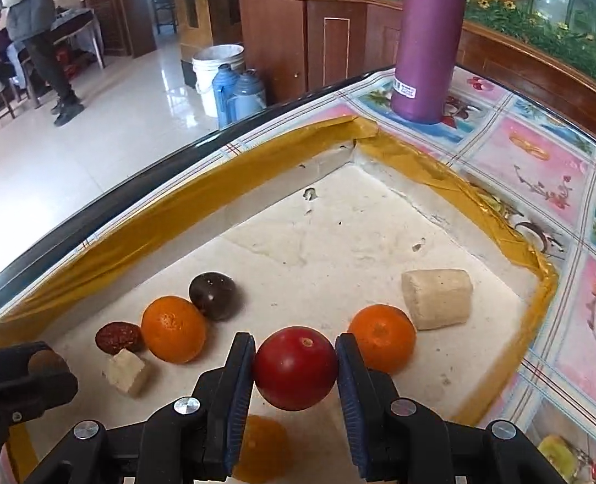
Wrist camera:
Prompt: Compute the depth of the point at <177, 362> in camera coordinates. Reply in plain English.
Response: The distance between the lens and the point at <177, 362> is 16.1 cm.

Prompt: From this vantage point, how far off is the point at <285, 245>? Reply in plain English.
Response: Looking through the camera, the point at <285, 245> is about 22.1 cm away.

Prompt: Tell me how far into the scene the point at <129, 5> sits, measured from the camera. Reply in plain English.
Response: The distance from the camera to the point at <129, 5> is 249.6 cm.

Prompt: Which has the lower depth value, the red tomato at <295, 368> or the tall purple flask at <431, 26>? Reply in plain English.
Response: Of the red tomato at <295, 368> and the tall purple flask at <431, 26>, nearest the camera position is the red tomato.

Prompt: Quick one: depth of the point at <274, 149>? Reply in plain English.
Response: The z-distance from the camera to the point at <274, 149> is 21.5 cm.

Prompt: Of the point at <69, 410> and the point at <442, 10>, is the latter farther from the camera?
Response: yes

Prompt: Tell me the distance from the viewpoint to the point at <214, 320>. Reply in plain English.
Response: The point at <214, 320> is at a depth of 18.8 cm.

Prompt: how far is it the red tomato at <295, 368> to the point at <214, 320>
Reply in plain English.
Response: Between the red tomato at <295, 368> and the point at <214, 320>, the distance is 9.8 cm.

